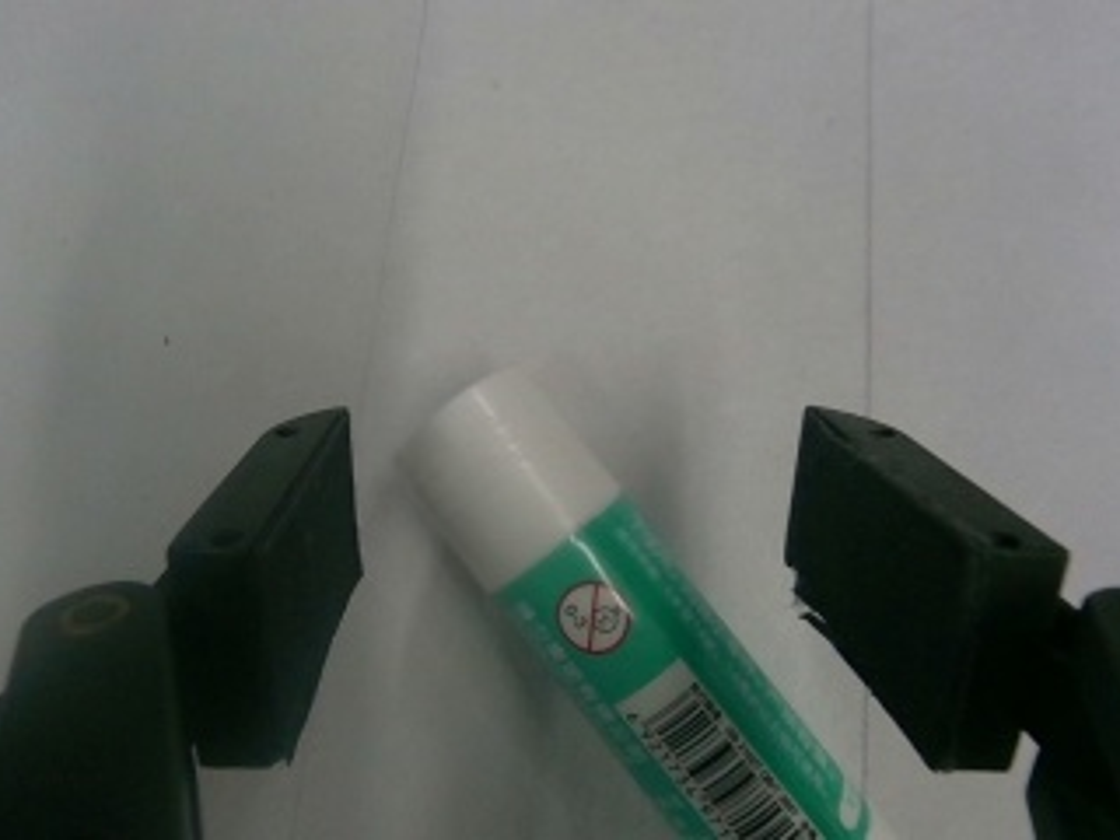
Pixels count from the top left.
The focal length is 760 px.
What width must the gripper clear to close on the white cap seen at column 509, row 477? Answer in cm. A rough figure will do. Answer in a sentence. For the white cap seen at column 509, row 477, the width is 2 cm.
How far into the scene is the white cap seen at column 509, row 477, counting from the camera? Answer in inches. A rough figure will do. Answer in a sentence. The estimated depth of the white cap seen at column 509, row 477 from the camera is 4 in.
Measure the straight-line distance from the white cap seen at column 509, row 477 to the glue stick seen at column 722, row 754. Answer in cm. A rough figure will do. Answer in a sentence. Measured point to point, the white cap seen at column 509, row 477 and the glue stick seen at column 722, row 754 are 5 cm apart.
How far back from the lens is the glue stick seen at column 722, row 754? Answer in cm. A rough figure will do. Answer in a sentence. The glue stick seen at column 722, row 754 has a depth from the camera of 10 cm.
